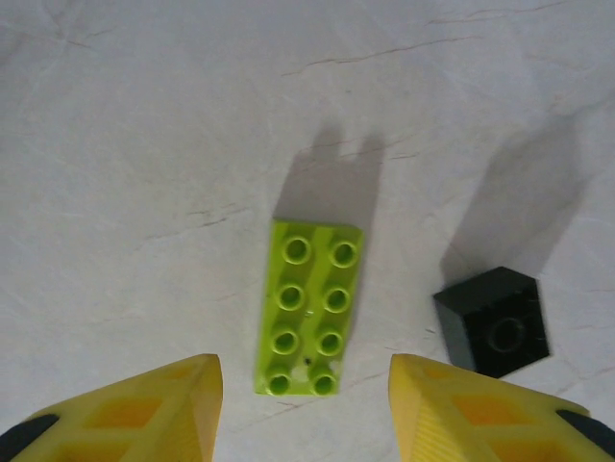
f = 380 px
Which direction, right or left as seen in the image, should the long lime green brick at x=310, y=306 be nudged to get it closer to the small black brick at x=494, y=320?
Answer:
Right
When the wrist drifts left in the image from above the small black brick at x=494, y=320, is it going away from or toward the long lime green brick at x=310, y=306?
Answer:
Toward
